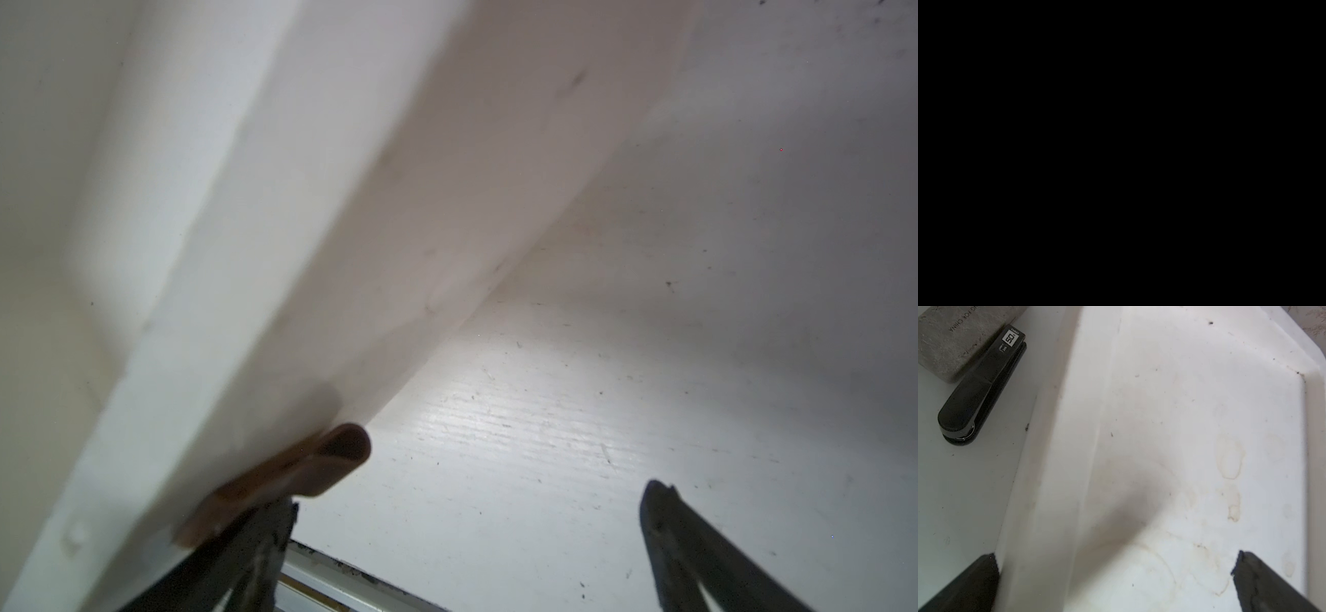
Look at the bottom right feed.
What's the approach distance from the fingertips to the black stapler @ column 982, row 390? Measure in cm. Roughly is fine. 19 centimeters
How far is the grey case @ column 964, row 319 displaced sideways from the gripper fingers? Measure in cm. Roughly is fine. left: 18 centimeters
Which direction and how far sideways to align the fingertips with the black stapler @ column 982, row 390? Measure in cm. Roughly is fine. left: 15 centimeters
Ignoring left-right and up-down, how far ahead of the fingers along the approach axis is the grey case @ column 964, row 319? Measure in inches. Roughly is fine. 10 inches
